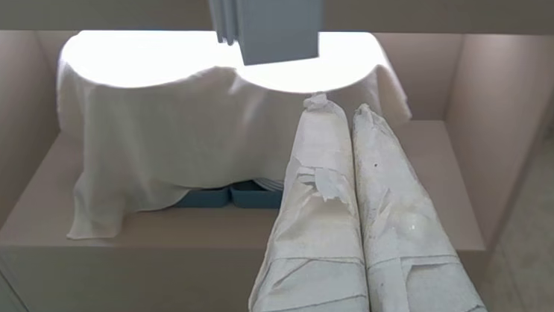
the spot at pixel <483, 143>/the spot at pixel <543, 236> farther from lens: the spot at pixel <543, 236>
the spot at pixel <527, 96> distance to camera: 0.633 meters
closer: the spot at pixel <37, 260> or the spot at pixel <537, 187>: the spot at pixel <37, 260>
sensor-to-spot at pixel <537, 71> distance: 0.599 meters
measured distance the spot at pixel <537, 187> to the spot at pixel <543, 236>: 0.176 meters
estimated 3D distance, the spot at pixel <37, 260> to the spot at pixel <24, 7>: 0.484 meters
